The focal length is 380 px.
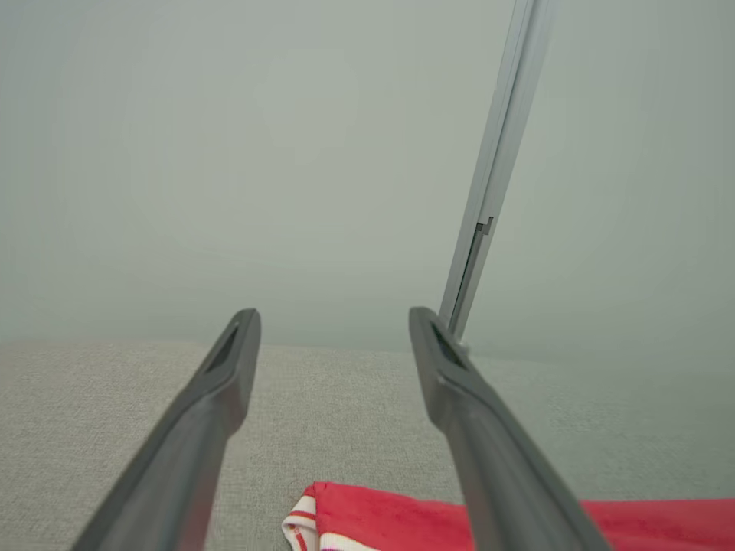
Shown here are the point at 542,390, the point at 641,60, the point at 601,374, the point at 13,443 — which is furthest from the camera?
the point at 641,60

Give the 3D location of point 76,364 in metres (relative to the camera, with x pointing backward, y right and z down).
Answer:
(-0.354, -0.294, 0.090)

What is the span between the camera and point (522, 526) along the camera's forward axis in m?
0.054

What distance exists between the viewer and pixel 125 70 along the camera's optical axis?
53.8 cm

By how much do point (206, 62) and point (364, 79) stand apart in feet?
0.793

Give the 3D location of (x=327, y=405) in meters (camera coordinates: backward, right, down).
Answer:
(-0.341, -0.037, 0.120)

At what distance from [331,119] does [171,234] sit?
13.16 inches

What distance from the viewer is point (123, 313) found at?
0.663 meters

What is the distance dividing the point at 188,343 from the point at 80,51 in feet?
1.533

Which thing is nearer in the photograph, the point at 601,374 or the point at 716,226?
the point at 601,374

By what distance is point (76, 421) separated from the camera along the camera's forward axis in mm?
276

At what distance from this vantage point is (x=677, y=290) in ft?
2.689

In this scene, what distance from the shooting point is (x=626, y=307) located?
81.8cm

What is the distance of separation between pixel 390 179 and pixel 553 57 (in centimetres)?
33.5

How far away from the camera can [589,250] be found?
2.510 ft

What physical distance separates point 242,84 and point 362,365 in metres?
0.466

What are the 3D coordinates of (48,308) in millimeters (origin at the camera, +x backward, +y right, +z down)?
(-638, -584, 59)

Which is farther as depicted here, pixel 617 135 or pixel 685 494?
pixel 617 135

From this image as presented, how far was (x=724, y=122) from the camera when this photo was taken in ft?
2.340

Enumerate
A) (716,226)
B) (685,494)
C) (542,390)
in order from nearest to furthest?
(685,494)
(542,390)
(716,226)

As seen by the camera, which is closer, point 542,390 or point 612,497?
point 612,497

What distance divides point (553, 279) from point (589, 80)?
1.183 ft

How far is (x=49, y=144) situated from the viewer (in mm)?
550
